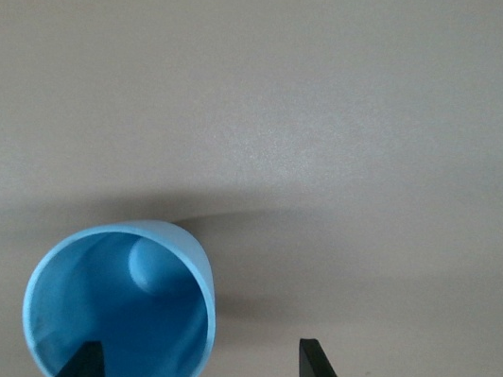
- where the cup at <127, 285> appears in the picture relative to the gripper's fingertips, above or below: above
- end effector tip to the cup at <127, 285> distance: 10.2 centimetres
